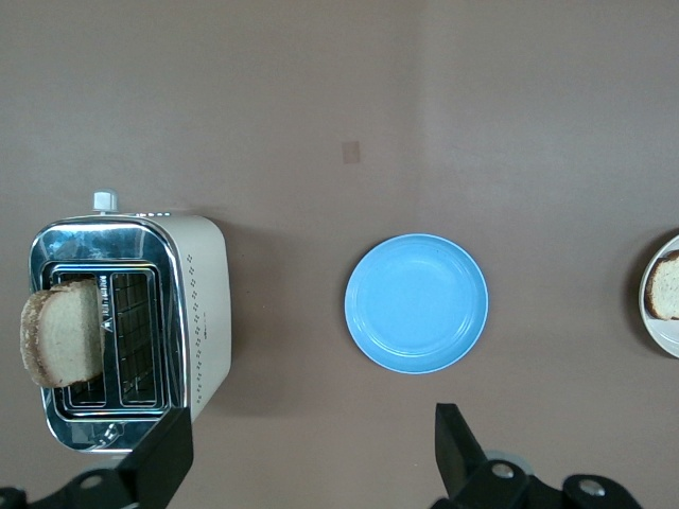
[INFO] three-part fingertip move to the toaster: 6.8 inches to the left; 1.4 inches up; 9.4 inches forward
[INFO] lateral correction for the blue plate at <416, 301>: 4.5 inches to the right
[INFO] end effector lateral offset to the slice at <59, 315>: 10.1 inches to the left
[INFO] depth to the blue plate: 22.9 inches
